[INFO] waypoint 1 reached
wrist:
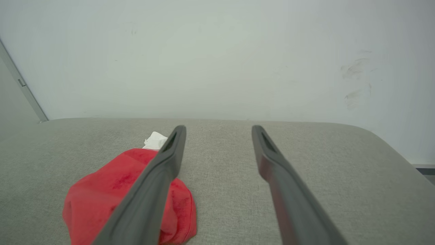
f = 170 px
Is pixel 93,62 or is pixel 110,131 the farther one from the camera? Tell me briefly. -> Pixel 93,62, I'd say.
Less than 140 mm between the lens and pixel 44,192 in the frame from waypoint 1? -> No
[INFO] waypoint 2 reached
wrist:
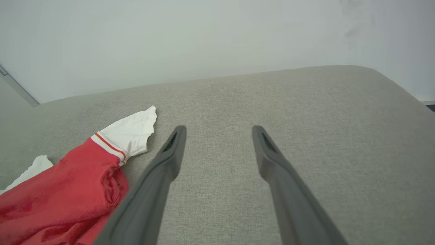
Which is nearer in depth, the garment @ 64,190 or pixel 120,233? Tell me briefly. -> Pixel 120,233 sits closer.
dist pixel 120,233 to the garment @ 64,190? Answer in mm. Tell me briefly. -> roughly 218 mm
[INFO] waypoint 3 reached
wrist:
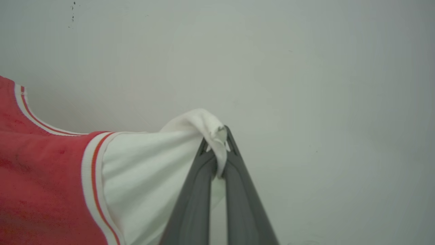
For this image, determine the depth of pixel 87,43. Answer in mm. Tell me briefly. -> The camera is 311 mm from pixel 87,43.
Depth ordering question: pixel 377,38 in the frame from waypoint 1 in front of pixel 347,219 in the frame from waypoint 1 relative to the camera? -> No
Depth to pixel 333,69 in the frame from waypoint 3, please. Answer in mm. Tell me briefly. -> It's roughly 325 mm from the lens.
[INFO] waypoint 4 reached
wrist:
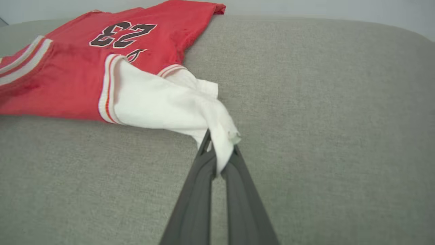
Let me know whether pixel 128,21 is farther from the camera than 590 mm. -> No
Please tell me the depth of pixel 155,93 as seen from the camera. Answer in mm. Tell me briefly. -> Estimated at 152 mm.
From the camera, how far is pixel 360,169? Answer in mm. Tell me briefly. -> Looks like 155 mm.
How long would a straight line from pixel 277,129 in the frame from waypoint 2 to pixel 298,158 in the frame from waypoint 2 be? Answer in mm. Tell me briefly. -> Around 56 mm, point to point.
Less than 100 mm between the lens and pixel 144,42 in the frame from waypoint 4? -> No
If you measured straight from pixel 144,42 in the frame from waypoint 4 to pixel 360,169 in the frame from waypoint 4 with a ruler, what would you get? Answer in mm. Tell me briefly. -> The distance is about 323 mm.
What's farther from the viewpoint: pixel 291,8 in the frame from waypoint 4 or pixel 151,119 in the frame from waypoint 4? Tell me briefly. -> Pixel 291,8 in the frame from waypoint 4 is further.
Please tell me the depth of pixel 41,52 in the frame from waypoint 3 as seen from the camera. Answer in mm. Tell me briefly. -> Roughly 311 mm from the viewpoint.
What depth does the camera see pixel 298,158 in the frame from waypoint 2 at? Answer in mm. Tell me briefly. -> The depth is 224 mm.
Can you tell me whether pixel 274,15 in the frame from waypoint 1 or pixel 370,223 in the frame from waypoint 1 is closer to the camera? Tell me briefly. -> Pixel 370,223 in the frame from waypoint 1 is nearer the lens.
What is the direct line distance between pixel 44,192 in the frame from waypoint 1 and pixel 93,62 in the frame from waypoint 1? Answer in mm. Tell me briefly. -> Roughly 547 mm in a straight line.
